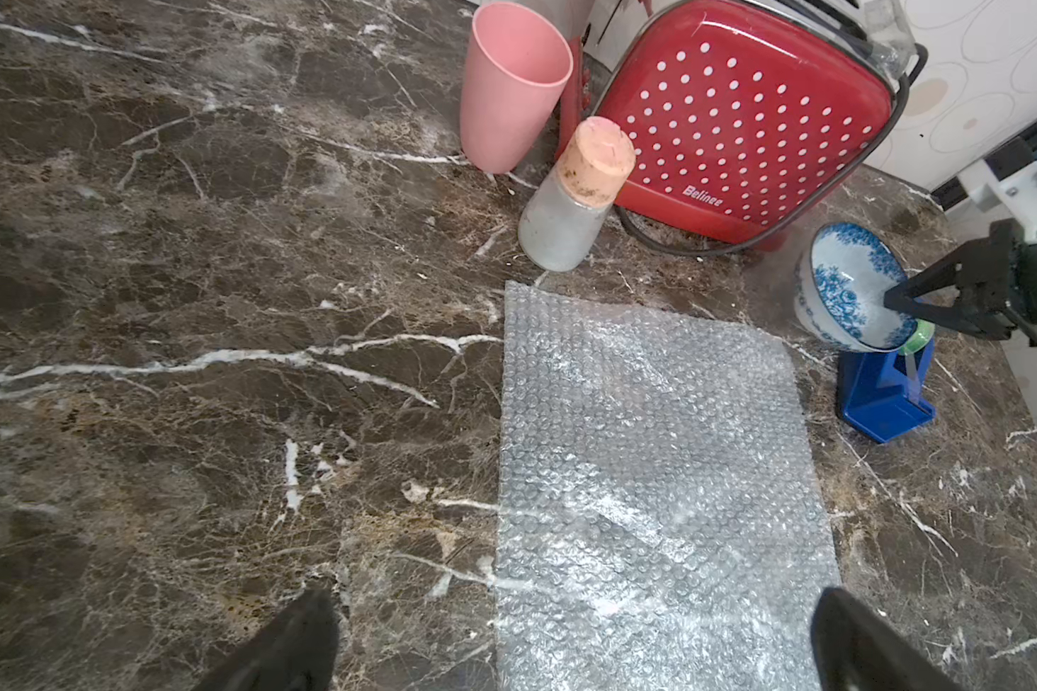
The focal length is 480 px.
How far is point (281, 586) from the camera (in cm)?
26.1
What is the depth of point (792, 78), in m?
0.356
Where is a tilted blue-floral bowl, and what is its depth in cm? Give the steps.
Position in the image: (846, 287)
Edges: (856, 224), (856, 351)
Size in the image = 351 − 224 = 127 px
Real size ≈ 11.5 cm
Depth = focal length × real size ÷ size in the image = 480 × 11.5 ÷ 127 = 43.5 cm
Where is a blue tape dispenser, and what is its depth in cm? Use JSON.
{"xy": [881, 398], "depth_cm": 45.9}
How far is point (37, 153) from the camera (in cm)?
29.1
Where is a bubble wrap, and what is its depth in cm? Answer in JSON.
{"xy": [649, 510], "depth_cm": 36.5}
